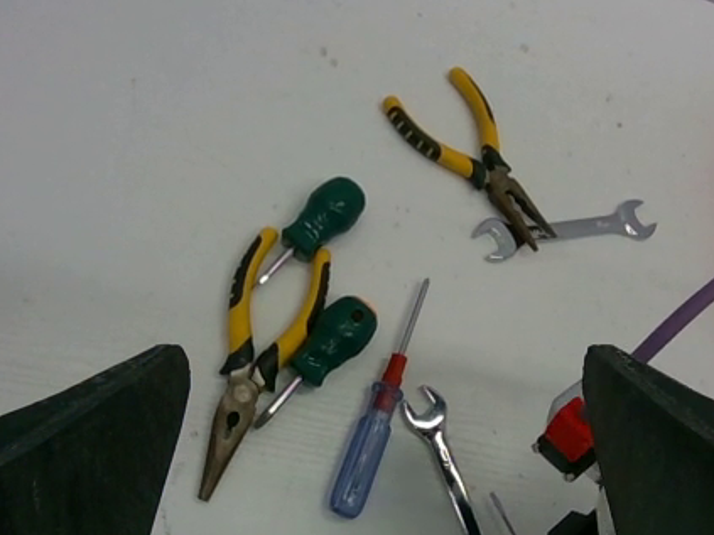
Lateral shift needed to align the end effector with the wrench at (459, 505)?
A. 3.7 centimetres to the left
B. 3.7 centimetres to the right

B.

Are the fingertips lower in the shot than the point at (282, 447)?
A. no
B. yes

A.

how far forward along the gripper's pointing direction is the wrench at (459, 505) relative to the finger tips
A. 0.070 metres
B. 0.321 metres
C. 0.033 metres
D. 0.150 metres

A.

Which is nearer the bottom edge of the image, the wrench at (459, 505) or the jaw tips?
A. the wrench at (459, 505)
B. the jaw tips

A.

